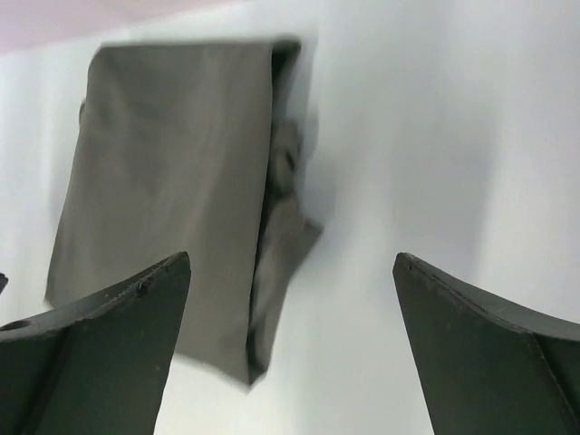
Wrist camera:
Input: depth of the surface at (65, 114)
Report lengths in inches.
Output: 12.8 inches
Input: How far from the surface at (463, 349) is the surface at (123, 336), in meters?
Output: 0.089 meters
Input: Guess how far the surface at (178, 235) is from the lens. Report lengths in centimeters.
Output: 21.8 centimeters
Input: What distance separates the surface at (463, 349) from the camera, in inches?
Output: 3.6 inches
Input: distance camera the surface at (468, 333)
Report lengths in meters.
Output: 0.087 meters
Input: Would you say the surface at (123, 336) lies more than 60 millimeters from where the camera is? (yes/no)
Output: yes
